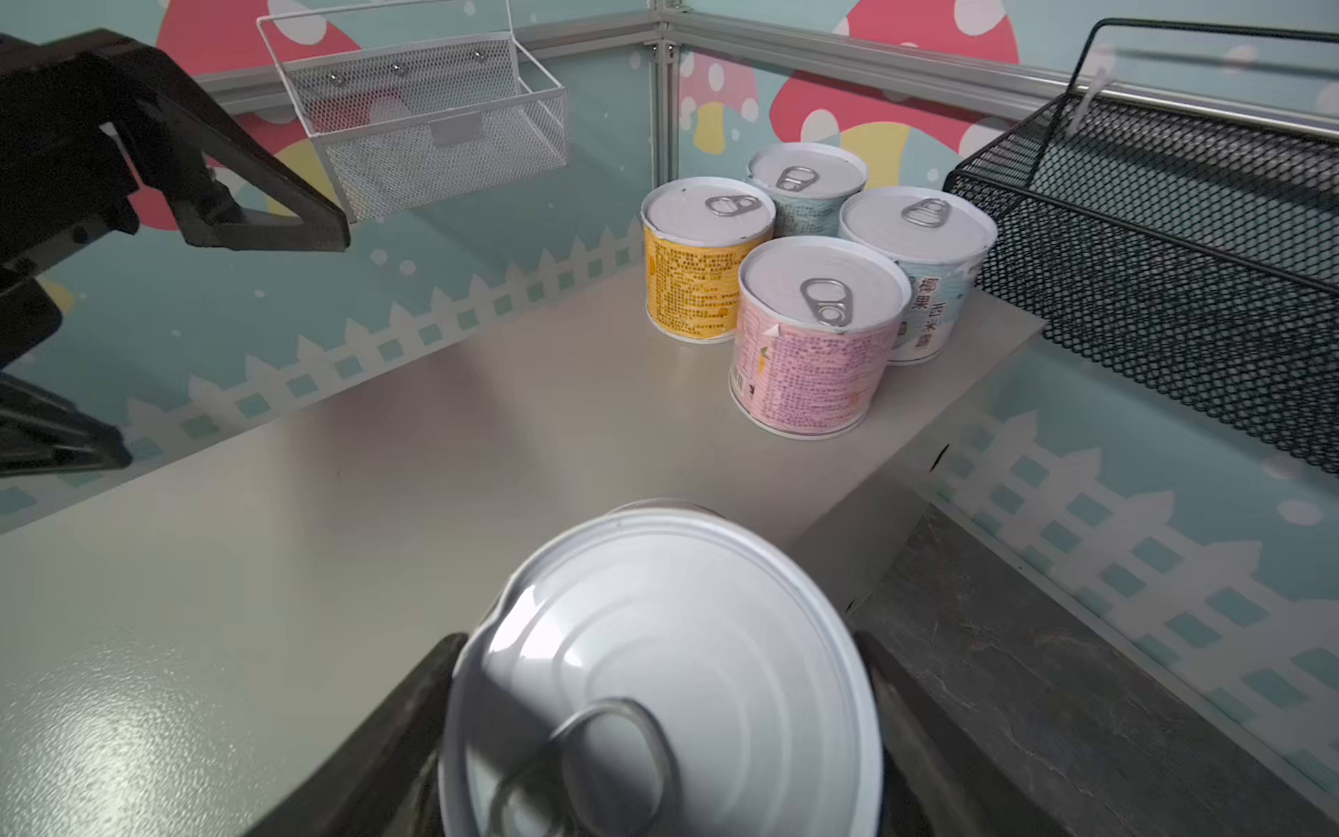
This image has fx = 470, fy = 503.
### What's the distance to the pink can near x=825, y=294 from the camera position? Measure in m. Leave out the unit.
0.207

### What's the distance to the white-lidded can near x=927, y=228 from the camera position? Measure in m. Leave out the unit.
0.243

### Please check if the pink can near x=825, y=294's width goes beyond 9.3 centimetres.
No.

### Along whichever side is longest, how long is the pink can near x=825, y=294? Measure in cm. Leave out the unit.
9.5

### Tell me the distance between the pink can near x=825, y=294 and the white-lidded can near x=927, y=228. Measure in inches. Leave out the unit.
3.4

